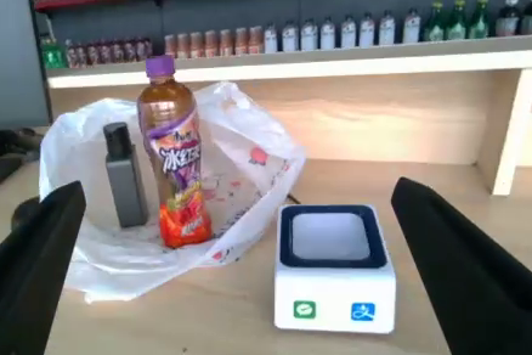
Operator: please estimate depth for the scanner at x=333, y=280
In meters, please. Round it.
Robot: 0.33 meters.
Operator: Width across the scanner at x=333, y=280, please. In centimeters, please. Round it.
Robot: 10 centimeters.
